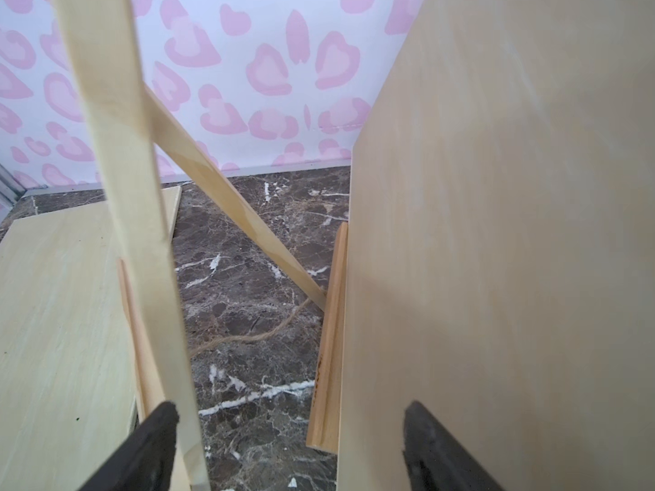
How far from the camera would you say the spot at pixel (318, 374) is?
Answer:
Maybe 11.2 in.
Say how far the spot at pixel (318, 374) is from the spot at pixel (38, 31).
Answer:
I'd say 20.5 in.
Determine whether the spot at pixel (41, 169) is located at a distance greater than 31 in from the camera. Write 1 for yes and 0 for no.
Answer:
0
